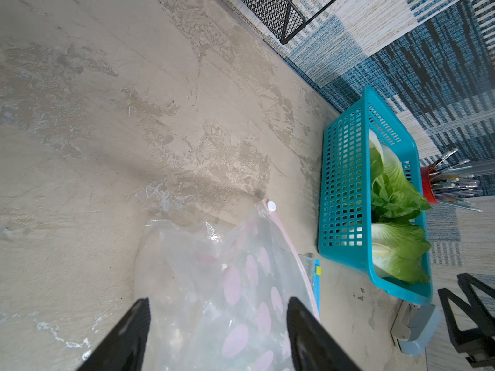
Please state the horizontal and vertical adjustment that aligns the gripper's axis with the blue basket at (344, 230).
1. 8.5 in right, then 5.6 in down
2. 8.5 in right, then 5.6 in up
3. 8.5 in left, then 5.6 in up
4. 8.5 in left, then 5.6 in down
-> 1. 8.5 in right, then 5.6 in down
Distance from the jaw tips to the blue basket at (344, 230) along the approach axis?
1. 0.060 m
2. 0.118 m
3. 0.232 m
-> 3. 0.232 m
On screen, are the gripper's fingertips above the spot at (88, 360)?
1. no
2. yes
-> 2. yes
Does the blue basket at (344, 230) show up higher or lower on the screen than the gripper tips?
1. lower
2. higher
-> 2. higher
